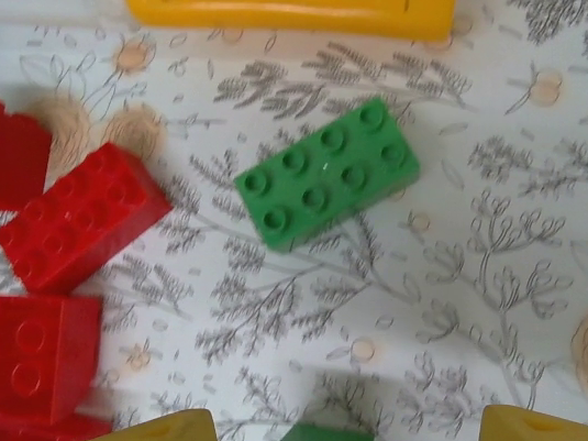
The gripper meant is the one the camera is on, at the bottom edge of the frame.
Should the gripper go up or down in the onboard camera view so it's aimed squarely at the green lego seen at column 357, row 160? up
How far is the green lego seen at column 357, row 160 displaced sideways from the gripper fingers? right: 0.5 cm
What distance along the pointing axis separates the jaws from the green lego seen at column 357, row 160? approx. 8.7 cm
